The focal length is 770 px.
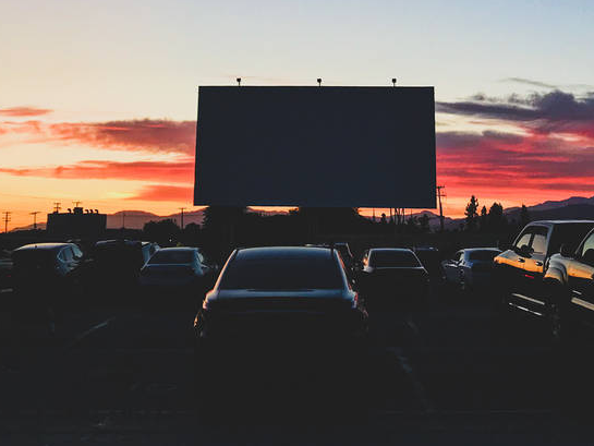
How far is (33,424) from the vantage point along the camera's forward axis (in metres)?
7.29

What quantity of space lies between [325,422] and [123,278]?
16161mm

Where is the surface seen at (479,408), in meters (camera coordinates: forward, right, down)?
(8.03, 1.90, 1.93)

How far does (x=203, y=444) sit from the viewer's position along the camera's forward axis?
663 centimetres

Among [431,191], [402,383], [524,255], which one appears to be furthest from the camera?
[431,191]

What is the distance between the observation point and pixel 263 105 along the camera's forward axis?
4459 centimetres

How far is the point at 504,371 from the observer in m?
10.3

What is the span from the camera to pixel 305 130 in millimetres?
44293

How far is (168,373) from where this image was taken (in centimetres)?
1008

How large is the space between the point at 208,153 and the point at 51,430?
1495 inches

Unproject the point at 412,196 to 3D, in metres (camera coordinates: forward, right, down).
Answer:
(43.78, 6.61, -1.50)

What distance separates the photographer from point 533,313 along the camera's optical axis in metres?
13.6

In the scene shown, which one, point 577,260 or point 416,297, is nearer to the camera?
point 577,260

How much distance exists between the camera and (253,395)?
8.78 meters

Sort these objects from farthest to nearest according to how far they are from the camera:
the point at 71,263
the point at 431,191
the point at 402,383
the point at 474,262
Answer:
the point at 431,191 > the point at 474,262 > the point at 71,263 > the point at 402,383

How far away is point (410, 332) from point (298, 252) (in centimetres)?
587

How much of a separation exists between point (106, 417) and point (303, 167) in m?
37.1

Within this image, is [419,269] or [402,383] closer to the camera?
[402,383]

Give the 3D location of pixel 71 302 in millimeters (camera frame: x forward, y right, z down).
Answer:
(19121, -5616, 1977)

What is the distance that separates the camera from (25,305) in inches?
631

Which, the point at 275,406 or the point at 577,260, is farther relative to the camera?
the point at 577,260

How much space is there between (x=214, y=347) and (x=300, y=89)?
124ft

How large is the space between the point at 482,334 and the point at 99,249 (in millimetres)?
12839
